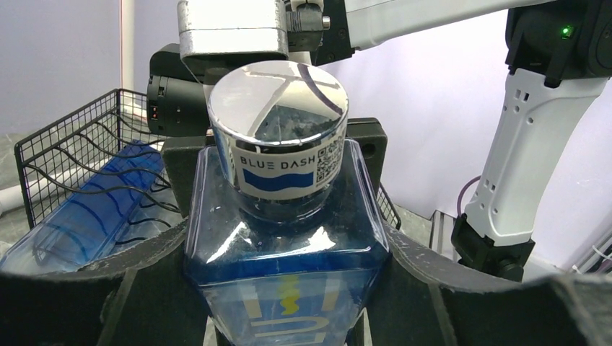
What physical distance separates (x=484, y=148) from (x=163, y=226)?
2.020 ft

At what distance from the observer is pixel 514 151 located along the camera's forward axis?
320mm

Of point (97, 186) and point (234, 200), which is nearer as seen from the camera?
point (234, 200)

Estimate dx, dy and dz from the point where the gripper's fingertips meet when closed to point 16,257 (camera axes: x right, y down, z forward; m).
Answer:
(-0.227, 0.050, 0.100)

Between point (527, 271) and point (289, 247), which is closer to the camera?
point (289, 247)

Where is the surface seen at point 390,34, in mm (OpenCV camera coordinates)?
(62, -101, 223)

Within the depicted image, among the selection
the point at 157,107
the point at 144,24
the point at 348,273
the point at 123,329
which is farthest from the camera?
the point at 144,24

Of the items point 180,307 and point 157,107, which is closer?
point 180,307

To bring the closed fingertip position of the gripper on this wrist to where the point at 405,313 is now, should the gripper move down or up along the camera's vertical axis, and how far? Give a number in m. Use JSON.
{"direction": "down", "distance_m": 0.018}

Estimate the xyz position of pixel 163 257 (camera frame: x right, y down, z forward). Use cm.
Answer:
(-3.8, 2.2, 8.3)

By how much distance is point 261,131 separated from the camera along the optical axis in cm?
7.1

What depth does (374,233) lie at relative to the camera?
8.8 centimetres

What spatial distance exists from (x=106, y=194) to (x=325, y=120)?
1.244 feet

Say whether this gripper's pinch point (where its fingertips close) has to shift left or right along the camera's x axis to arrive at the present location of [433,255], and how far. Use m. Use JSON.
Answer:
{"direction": "right", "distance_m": 0.042}

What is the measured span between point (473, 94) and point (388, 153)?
0.690 feet

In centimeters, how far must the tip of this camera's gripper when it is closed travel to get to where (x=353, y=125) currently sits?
5.4

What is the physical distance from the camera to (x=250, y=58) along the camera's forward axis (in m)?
0.119

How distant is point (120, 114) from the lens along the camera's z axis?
44.8 centimetres

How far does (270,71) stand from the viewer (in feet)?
0.286

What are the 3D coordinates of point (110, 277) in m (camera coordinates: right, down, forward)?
(-0.039, 0.021, 0.061)

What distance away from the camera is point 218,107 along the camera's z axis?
0.076 m

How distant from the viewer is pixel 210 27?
11.3cm

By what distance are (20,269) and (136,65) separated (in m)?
0.557

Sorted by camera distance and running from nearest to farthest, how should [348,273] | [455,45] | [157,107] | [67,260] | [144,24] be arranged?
1. [348,273]
2. [157,107]
3. [67,260]
4. [455,45]
5. [144,24]

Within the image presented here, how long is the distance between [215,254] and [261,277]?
0.045 ft

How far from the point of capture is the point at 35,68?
51.6 centimetres

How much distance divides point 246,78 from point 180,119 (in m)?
0.159
